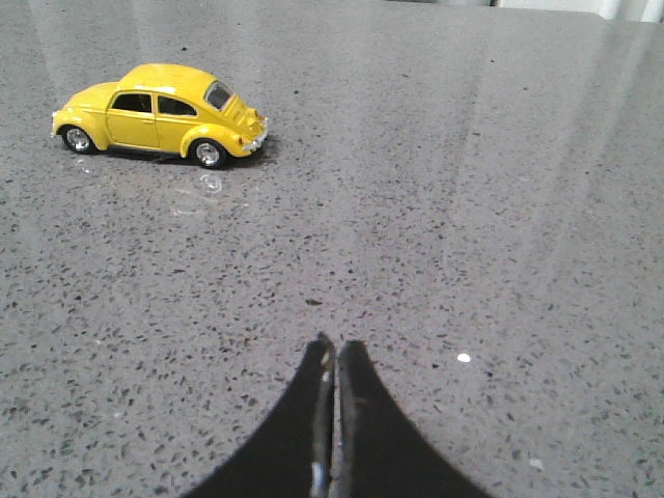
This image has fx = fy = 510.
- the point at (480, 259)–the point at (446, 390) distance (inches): 2.8
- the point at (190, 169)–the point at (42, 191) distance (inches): 2.7
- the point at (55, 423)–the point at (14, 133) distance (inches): 8.1
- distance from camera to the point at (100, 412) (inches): 5.9
